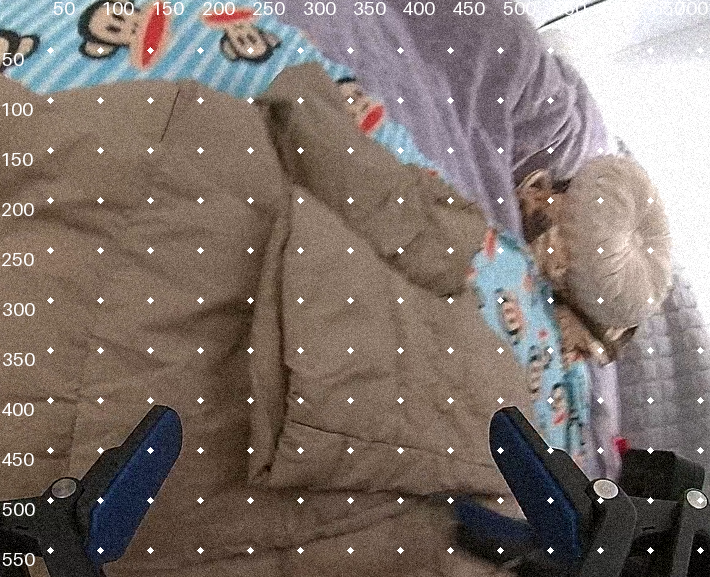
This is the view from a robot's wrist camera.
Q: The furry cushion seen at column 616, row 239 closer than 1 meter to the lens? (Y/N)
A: Y
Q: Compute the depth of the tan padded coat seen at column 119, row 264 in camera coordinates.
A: 0.11 meters
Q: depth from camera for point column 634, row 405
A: 0.86 meters
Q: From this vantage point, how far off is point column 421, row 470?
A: 0.19 meters
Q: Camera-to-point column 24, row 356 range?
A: 0.08 meters
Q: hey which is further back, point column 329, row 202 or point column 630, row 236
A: Point column 630, row 236
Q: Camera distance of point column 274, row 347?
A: 0.15 meters
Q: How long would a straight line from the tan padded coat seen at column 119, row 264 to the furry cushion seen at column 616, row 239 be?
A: 0.78 meters
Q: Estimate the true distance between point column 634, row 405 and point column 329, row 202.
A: 1.16 meters
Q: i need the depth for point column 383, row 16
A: 0.52 meters
